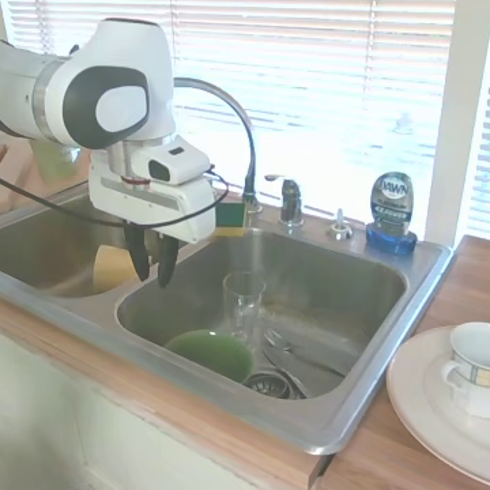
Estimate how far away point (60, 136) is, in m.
0.545
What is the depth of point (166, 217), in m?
0.661
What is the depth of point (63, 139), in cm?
54.7
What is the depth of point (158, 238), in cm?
69.9
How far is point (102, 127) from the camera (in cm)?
53.9
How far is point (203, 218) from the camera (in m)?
0.644
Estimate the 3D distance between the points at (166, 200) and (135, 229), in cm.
9.7
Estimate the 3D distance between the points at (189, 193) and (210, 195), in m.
0.033
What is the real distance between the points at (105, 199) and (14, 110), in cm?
19.5
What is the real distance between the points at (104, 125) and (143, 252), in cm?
25.5
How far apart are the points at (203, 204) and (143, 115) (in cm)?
12.9
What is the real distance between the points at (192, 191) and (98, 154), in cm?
17.6
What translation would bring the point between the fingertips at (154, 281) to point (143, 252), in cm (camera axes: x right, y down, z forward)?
-1.5, -4.1, -0.4
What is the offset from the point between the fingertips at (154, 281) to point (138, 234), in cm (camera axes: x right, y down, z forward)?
-1.9, -6.6, -2.2
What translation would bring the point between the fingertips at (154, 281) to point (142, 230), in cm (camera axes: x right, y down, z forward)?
-1.4, -7.2, -1.8
